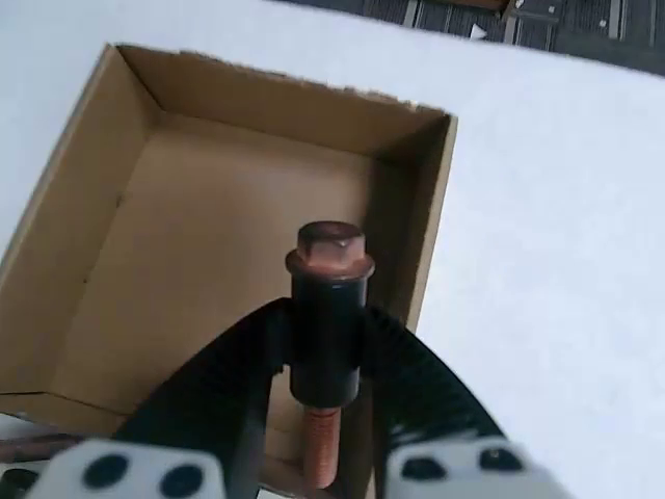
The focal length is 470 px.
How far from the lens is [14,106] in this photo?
0.830ft

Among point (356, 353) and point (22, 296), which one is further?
point (22, 296)

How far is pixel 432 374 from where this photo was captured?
102 mm

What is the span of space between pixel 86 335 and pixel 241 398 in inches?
6.14

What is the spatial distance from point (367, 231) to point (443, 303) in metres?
0.050

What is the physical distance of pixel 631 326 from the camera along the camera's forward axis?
0.215m

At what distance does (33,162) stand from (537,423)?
0.275 metres

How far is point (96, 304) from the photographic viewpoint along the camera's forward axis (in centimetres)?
21.9

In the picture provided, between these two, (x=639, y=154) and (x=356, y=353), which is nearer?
(x=356, y=353)

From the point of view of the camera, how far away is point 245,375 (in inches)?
3.94

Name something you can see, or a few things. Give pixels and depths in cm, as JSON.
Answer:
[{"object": "cardboard box", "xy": [224, 99], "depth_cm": 21.8}, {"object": "sleeved bolt", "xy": [331, 254], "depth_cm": 11.6}]

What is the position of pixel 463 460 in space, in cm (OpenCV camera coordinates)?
(2.0, 3.4, 7.7)

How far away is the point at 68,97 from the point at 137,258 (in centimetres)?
10.4

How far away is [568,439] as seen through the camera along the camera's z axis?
0.664ft

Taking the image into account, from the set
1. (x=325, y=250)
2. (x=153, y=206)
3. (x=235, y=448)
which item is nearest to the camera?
(x=235, y=448)

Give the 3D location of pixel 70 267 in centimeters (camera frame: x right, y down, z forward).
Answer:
(-11.9, 0.8, 20.5)

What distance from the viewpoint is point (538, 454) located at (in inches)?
7.90

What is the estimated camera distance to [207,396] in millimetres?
93
